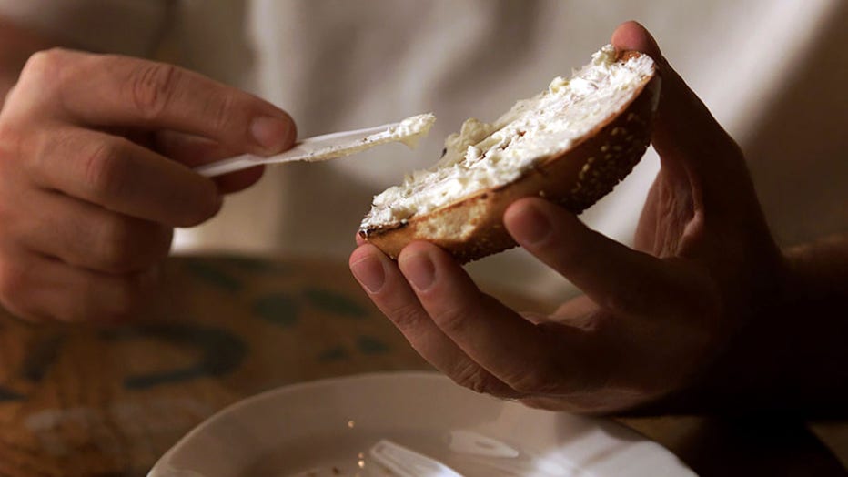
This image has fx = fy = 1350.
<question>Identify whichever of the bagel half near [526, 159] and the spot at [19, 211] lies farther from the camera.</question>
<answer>The spot at [19, 211].</answer>
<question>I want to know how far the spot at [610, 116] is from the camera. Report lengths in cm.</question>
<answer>40.7 centimetres.</answer>
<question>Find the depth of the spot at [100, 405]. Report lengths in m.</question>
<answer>0.518 metres.</answer>
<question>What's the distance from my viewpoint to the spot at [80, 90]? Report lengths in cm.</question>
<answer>58.0 centimetres.</answer>
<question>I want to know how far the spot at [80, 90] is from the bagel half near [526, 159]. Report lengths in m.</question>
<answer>0.254 metres.</answer>
